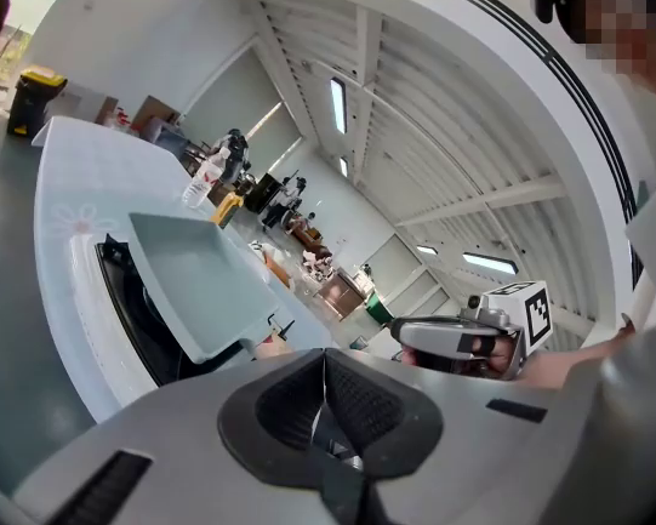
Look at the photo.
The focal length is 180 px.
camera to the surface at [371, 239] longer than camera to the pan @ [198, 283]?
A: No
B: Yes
B
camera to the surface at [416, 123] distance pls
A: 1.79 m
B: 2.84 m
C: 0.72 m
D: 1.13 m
A
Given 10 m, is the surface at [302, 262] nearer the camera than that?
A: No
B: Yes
B
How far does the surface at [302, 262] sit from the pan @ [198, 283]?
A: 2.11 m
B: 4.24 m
B
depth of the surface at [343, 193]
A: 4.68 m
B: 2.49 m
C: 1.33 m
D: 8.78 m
A
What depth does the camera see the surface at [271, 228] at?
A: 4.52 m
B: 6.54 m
A
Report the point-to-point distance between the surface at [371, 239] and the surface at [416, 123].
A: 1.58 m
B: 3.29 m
B
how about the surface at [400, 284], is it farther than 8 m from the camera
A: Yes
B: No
B
